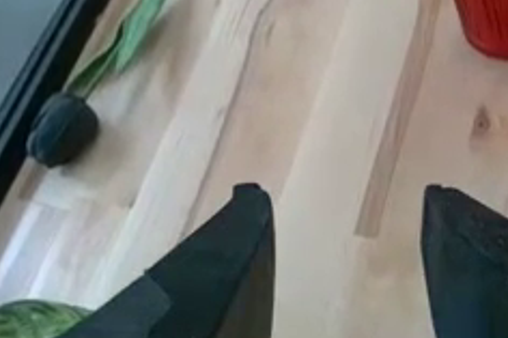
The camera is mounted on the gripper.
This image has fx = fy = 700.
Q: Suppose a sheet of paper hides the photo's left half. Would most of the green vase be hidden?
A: yes
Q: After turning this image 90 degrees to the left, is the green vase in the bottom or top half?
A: bottom
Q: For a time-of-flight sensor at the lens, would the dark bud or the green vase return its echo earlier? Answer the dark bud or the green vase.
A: the green vase
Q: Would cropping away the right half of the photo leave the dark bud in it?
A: yes
